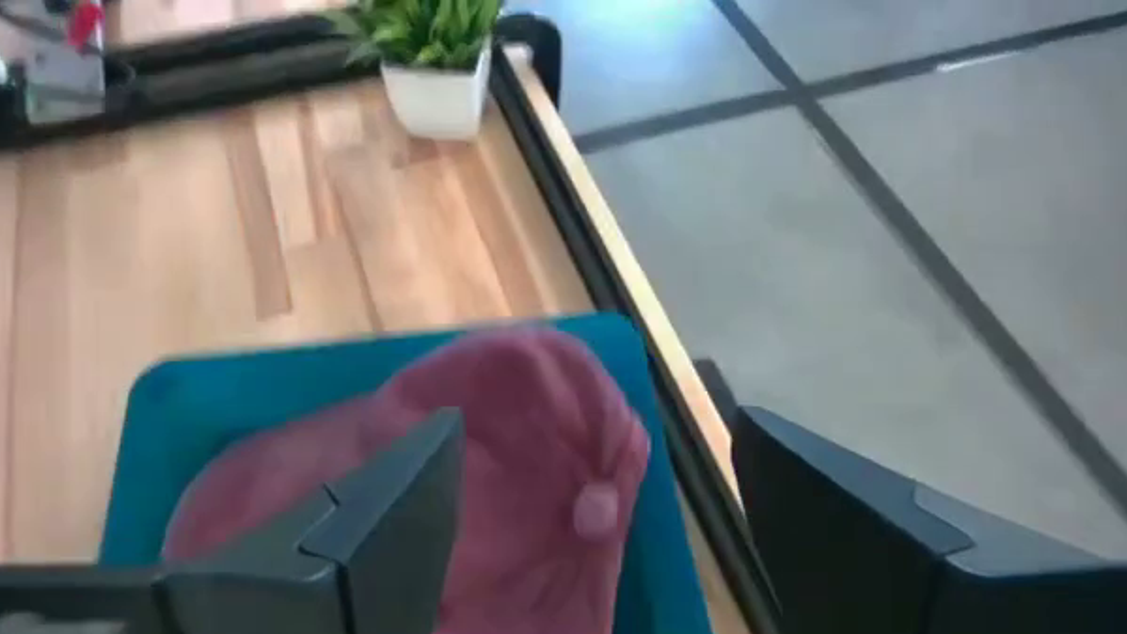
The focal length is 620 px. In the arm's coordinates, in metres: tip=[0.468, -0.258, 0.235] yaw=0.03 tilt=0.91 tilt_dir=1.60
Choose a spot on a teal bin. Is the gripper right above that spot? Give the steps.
Teal bin: at (204, 401)
Where the gripper would land: (584, 569)
Offset right in the image ≈ -0.198 m
Offset up in the image ≈ 0.102 m
Image right, in the arm's axes = (cos(yaw), sin(yaw)) = (cos(0.03), sin(0.03)) = (1.000, 0.030)
Image up, in the arm's axes = (-sin(yaw), cos(yaw)) = (-0.030, 1.000)
Move = offset right · image right + offset up · image up = -0.198 · (1.000, 0.030) + 0.102 · (-0.030, 1.000) = (-0.201, 0.096) m
Goal = tip + move = (0.468, -0.258) + (-0.201, 0.096) = (0.267, -0.162) m
Distance to move = √((-0.201)² + 0.096²) = 0.223 m
Lined up (within 0.02 m)? 0.223 ≥ 0.02, so no
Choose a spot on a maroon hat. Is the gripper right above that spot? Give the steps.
Maroon hat: at (554, 429)
Where the gripper would land: (584, 569)
Offset right in the image ≈ -0.011 m
Offset up in the image ≈ 0.049 m
Image right, in the arm's axes = (cos(yaw), sin(yaw)) = (cos(0.03), sin(0.03)) = (1.000, 0.030)
Image up, in the arm's axes = (-sin(yaw), cos(yaw)) = (-0.030, 1.000)
Move = offset right · image right + offset up · image up = -0.011 · (1.000, 0.030) + 0.049 · (-0.030, 1.000) = (-0.012, 0.049) m
Goal = tip + move = (0.468, -0.258) + (-0.012, 0.049) = (0.456, -0.209) m
Distance to move = √((-0.012)² + 0.049²) = 0.050 m
Lined up (within 0.02 m)? 0.050 ≥ 0.02, so no
